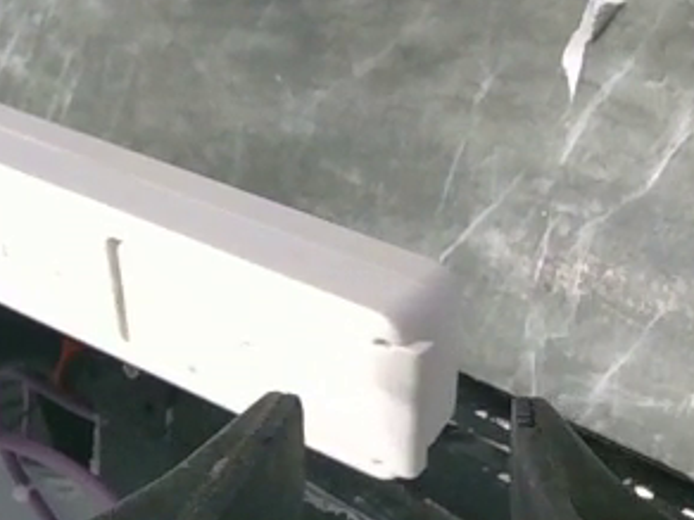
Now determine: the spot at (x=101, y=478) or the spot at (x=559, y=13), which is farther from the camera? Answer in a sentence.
The spot at (x=101, y=478) is farther.
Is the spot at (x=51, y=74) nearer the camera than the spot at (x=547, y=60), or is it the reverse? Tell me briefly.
Closer: the spot at (x=547, y=60)
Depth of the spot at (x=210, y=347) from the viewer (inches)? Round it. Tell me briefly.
7 inches or so.
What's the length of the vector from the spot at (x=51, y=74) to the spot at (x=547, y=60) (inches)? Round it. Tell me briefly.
roughly 10 inches
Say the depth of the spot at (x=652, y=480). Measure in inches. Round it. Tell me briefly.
12 inches.
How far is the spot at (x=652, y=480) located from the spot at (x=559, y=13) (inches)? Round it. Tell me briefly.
Roughly 6 inches in a straight line.
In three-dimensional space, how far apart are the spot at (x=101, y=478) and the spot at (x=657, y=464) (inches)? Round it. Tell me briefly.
Approximately 11 inches.
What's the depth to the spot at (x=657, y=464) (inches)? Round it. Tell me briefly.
12 inches or so.
